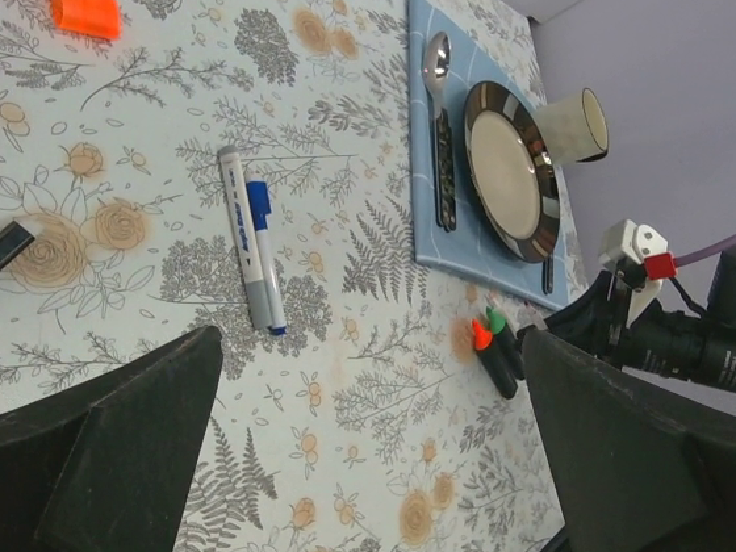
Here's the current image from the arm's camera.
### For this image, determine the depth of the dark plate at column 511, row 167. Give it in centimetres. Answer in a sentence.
The dark plate at column 511, row 167 lies at roughly 64.1 cm from the camera.

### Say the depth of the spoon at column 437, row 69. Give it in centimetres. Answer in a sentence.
The distance between the lens and the spoon at column 437, row 69 is 53.7 cm.

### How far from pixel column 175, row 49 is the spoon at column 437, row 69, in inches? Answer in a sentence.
The distance from the spoon at column 437, row 69 to pixel column 175, row 49 is 11.4 in.

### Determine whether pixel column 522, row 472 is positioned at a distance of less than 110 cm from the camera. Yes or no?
yes

